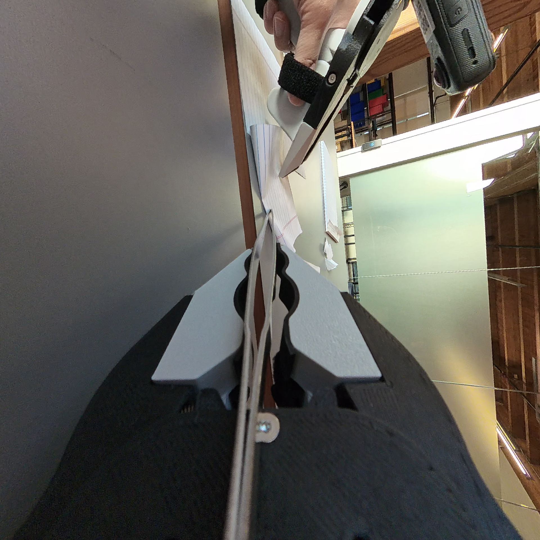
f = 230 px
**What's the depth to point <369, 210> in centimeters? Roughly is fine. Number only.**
203

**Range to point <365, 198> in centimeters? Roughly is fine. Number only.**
203

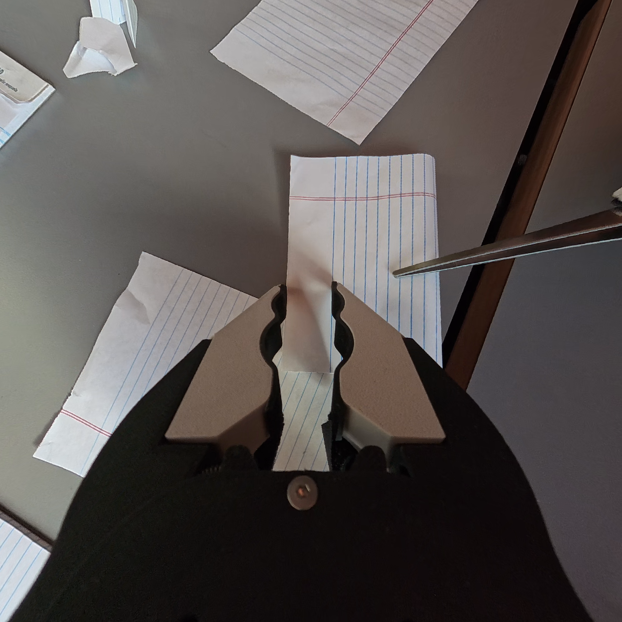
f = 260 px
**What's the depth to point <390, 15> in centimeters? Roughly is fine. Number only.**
19

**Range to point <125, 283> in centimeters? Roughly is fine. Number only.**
16

